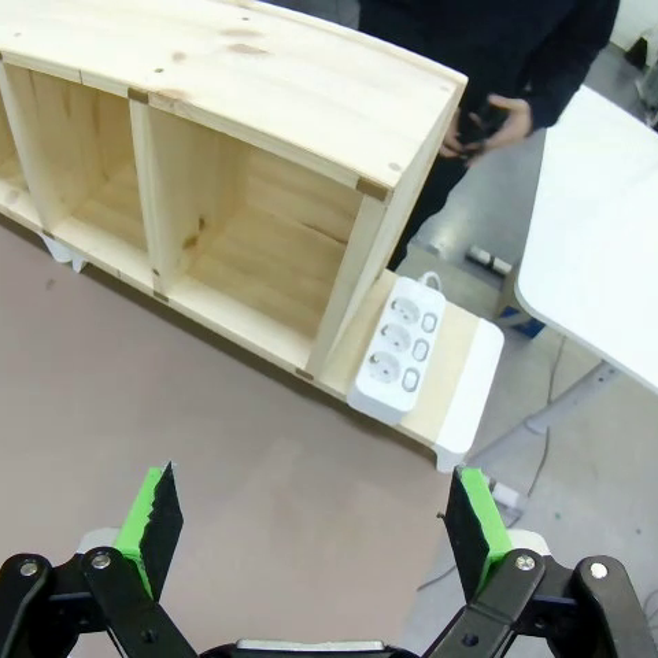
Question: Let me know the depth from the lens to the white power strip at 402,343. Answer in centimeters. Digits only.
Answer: 54.7

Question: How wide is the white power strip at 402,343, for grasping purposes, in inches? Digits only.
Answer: 2.7

